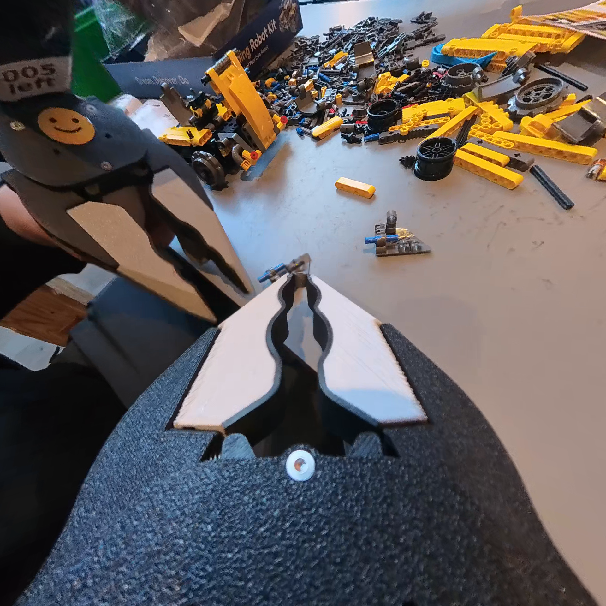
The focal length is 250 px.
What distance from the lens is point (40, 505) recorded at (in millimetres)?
168

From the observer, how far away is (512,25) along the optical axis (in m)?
0.273

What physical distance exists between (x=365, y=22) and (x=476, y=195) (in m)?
0.416

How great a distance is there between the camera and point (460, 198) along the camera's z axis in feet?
0.670

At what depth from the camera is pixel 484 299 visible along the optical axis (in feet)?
0.531

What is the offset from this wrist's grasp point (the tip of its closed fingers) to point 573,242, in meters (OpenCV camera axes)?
(0.176, -0.025, 0.012)

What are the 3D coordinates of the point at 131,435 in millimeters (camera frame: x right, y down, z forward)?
(-41, 31, 60)

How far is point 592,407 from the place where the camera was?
0.407 ft

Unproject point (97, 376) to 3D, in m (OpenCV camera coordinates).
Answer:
(-0.235, 0.084, 0.290)

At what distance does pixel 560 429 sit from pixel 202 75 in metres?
0.569

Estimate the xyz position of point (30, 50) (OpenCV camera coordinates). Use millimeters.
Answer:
(-126, -117, 118)

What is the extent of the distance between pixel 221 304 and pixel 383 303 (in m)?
0.133

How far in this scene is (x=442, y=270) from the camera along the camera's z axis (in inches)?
7.02

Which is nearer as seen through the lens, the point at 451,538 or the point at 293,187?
the point at 451,538

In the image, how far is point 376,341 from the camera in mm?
89

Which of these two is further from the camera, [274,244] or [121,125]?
[274,244]

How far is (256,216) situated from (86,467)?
25.4 centimetres

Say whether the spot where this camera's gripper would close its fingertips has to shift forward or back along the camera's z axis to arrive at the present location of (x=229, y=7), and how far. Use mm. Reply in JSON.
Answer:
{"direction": "forward", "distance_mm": 216}

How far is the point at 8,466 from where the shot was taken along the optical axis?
0.566 ft

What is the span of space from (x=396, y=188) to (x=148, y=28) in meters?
0.561

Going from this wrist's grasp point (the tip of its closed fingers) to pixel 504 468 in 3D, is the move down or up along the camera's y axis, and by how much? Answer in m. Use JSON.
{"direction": "down", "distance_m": 0.050}

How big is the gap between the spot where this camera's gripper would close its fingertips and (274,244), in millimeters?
92

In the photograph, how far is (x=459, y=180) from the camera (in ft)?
0.700

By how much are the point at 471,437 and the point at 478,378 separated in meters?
0.100

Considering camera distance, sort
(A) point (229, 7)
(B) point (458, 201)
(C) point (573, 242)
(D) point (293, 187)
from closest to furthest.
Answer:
(C) point (573, 242), (B) point (458, 201), (D) point (293, 187), (A) point (229, 7)

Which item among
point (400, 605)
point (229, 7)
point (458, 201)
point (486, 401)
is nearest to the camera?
point (400, 605)

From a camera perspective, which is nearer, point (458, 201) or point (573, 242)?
point (573, 242)
